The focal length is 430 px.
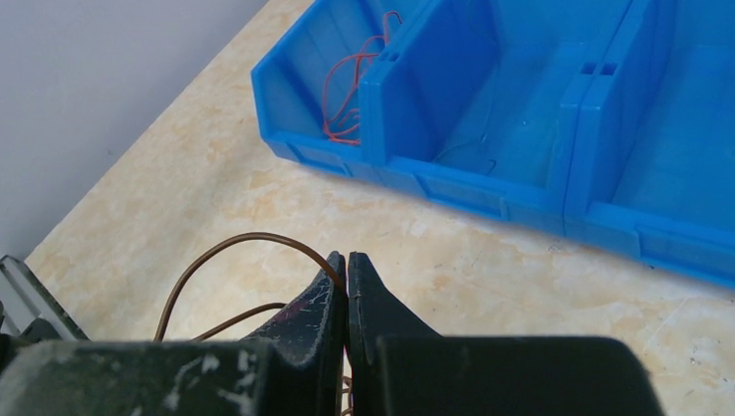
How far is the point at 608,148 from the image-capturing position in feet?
0.857

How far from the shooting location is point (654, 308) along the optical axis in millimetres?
265

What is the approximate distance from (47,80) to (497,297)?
69.2 centimetres

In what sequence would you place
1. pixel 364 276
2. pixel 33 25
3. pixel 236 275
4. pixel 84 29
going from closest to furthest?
pixel 364 276
pixel 236 275
pixel 33 25
pixel 84 29

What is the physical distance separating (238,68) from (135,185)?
245 millimetres

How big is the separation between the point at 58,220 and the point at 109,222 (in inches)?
6.74

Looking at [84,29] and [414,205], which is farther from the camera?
[84,29]

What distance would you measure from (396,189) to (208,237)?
9.08 inches

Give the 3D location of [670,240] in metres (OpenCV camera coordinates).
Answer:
(0.166, 0.018, 0.235)

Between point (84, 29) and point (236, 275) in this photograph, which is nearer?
point (236, 275)

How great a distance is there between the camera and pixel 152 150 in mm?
645

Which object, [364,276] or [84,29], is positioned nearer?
[364,276]

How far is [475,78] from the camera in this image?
16.63 inches

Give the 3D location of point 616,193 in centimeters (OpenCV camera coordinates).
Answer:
(18.3, -1.1, 31.6)

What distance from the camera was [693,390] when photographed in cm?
23.6

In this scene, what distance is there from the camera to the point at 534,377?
0.032 m

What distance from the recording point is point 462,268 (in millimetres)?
333

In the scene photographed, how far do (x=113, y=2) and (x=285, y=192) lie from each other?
0.476m

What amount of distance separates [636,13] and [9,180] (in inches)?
30.65

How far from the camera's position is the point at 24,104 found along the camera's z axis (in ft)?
1.984

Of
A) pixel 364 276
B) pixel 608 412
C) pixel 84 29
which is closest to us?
pixel 608 412

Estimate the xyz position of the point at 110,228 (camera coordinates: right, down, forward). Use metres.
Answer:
(-0.345, 0.027, 0.569)

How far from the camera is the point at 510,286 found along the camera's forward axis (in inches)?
12.20
